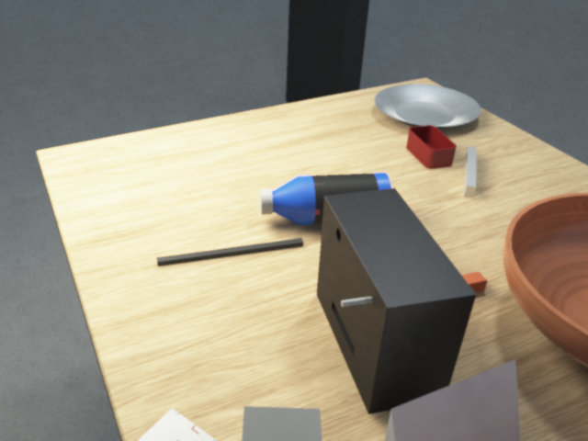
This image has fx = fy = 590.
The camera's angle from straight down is 55 degrees.
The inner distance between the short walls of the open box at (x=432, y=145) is 0.070 m.
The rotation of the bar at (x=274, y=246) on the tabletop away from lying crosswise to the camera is 16 degrees.
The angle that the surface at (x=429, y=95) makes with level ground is 26 degrees.
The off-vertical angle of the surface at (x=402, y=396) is 0 degrees.
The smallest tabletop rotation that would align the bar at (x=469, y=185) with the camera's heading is 12 degrees.
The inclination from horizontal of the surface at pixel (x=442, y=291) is 0 degrees.
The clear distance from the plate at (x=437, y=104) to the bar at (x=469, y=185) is 0.057 m.
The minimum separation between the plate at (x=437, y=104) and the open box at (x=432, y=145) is 0.017 m.
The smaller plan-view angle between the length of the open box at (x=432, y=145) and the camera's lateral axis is 73 degrees.
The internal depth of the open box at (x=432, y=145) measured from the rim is 0.028 m.
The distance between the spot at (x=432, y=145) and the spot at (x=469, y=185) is 0.137 m.
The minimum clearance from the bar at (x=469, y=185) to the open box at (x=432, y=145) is 0.017 m.
